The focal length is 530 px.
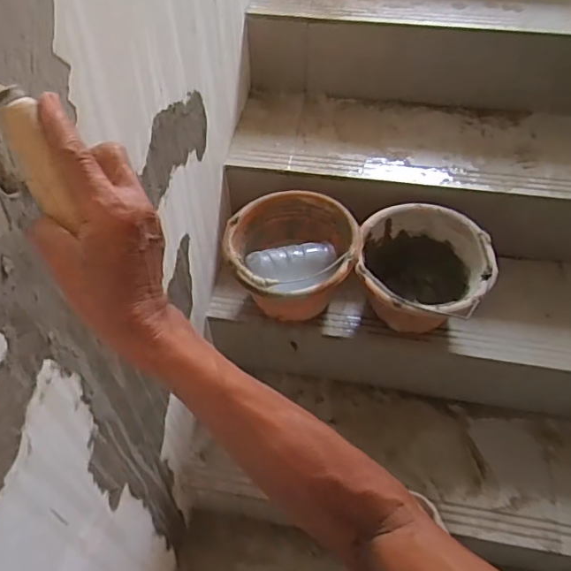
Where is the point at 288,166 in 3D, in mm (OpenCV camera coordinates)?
(6, -238, 1074)

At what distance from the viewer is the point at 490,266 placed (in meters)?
0.930

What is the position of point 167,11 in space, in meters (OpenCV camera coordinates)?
(-0.153, -0.354, 0.695)

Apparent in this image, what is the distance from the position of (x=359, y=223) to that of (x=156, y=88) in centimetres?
45.4

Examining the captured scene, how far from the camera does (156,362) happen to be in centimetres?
35.6

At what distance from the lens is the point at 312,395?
110.5 centimetres

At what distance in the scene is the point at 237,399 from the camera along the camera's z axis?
36.7 centimetres

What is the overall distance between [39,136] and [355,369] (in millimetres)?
877

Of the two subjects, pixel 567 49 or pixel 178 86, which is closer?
pixel 178 86

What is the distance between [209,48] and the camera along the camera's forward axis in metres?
0.879

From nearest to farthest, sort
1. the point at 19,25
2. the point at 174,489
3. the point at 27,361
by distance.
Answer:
the point at 19,25 < the point at 27,361 < the point at 174,489

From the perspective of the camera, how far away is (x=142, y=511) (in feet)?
2.745

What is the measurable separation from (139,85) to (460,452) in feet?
2.882

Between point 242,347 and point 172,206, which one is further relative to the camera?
point 242,347

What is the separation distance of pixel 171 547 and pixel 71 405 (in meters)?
0.597

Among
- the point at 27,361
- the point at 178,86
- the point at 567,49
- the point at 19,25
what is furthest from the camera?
the point at 567,49

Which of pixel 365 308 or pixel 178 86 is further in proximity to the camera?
pixel 365 308

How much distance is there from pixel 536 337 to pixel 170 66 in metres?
0.772

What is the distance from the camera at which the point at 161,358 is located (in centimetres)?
35.5

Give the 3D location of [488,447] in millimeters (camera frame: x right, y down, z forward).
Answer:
(405, 324, 1067)

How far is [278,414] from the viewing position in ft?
1.256

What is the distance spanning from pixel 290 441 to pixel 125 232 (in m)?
0.180

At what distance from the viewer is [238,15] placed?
1.034 m
